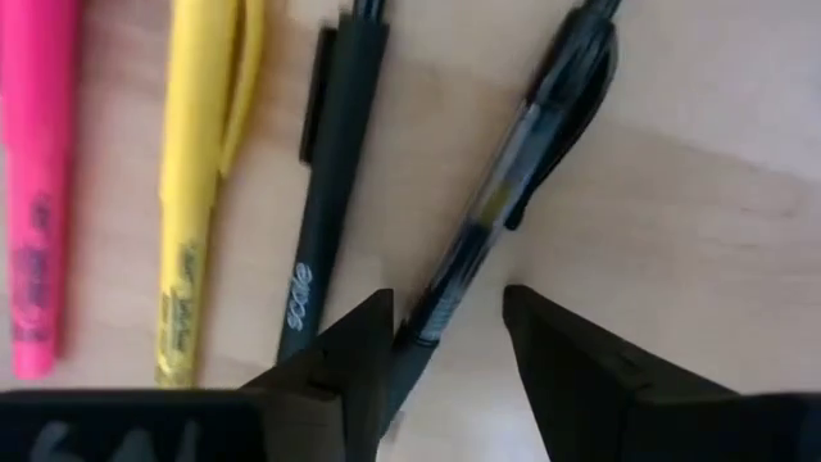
Question: To bring the black marker at pixel (331, 180) horizontally closer to the pink marker at pixel (37, 180), is moving it rightward in the image the wrong way?
Answer: yes

Question: From the camera's view, does putting your hand on the right side of the yellow marker at pixel (207, 167) and pushing move the yellow marker at pixel (207, 167) toward the black marker at pixel (331, 180)?
Answer: no

Question: Relative to the yellow marker at pixel (207, 167), is a leftward gripper move in the camera view a move toward or away from it?
Answer: toward

Question: Which side of the pink marker at pixel (37, 180) do I put my fingers on to slide it farther from the gripper, left or right, in the camera view?
Answer: right

